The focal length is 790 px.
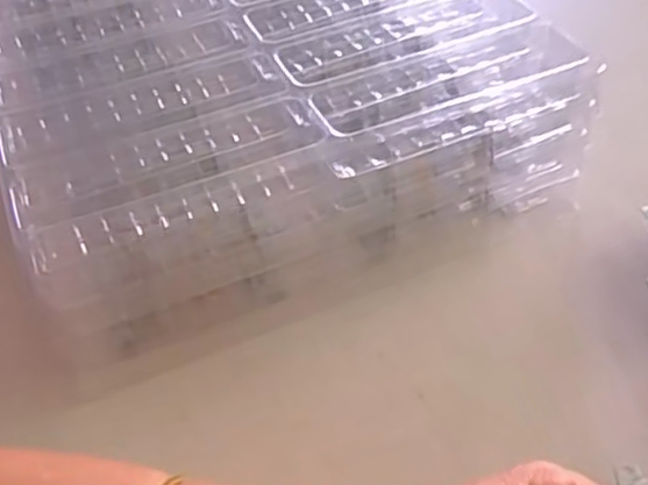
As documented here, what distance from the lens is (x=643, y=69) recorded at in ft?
2.073

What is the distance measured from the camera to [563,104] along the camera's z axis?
1.553ft

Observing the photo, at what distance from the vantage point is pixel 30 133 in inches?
18.62

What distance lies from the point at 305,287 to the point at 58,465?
186 mm

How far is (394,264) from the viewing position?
1.654ft

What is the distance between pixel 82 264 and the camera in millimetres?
404

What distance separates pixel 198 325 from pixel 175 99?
0.145 m

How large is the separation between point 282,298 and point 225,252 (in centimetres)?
6.5

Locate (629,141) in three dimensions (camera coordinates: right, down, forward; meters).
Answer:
(0.219, -0.075, 0.580)

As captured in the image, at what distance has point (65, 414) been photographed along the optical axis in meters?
0.444

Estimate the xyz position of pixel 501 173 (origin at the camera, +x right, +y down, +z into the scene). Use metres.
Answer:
(0.109, -0.044, 0.497)

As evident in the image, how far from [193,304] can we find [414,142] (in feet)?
0.534

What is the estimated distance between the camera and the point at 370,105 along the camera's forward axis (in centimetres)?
48.6

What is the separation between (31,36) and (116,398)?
269 millimetres

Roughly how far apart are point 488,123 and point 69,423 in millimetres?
294

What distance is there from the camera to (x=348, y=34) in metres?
0.531

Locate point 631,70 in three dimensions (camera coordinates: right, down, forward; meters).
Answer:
(0.241, -0.138, 0.631)

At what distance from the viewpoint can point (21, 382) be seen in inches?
18.27
